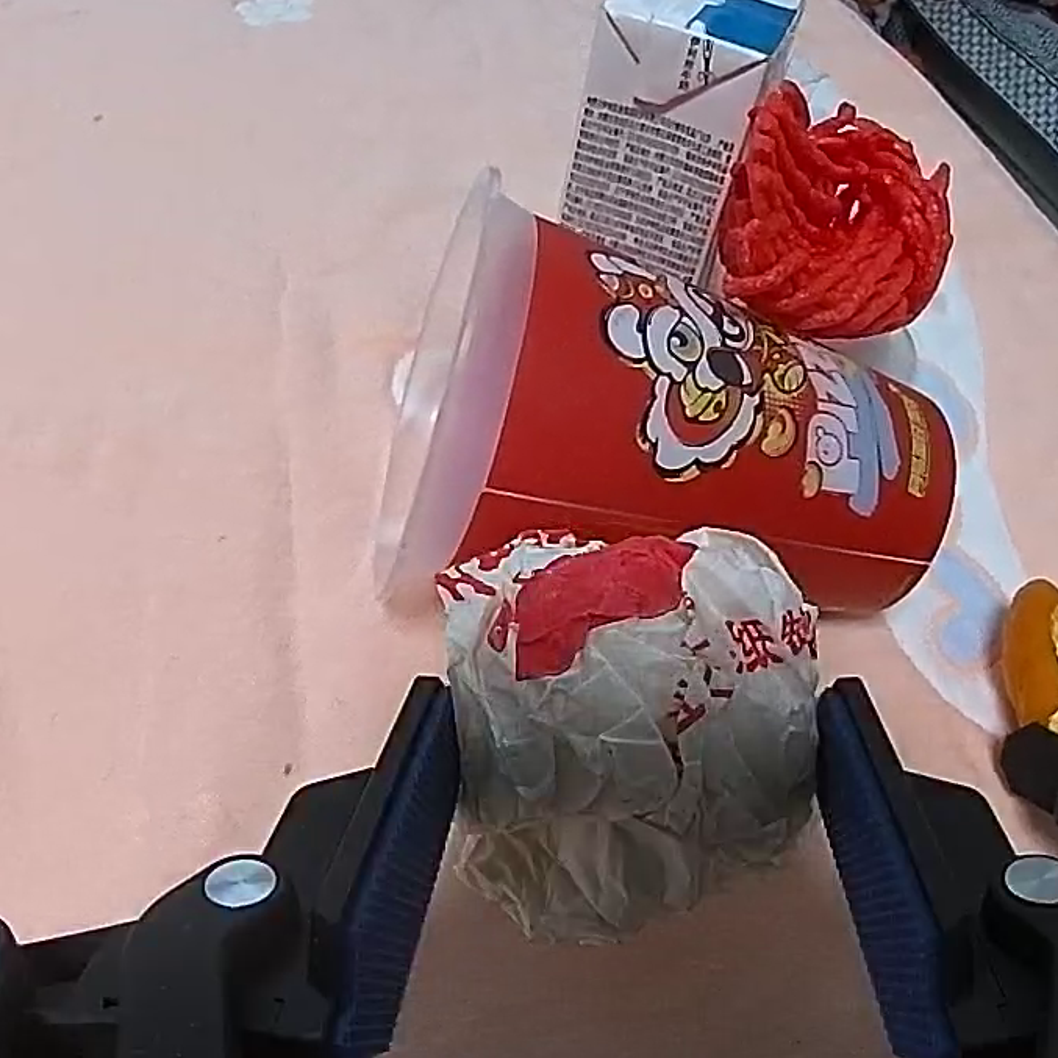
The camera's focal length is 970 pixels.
Operator: In the real world, how wide is the paper wrapper seen at [636, 683], in centimetres?
Robot: about 4.3 centimetres
Operator: which is deeper the paper wrapper seen at [636, 683] or the white milk carton seen at [689, 42]
Robot: the white milk carton
Operator: How far off is the red paper cup seen at [575, 388] from whoever took this picture, in centimetres?
Robot: about 16.8 centimetres
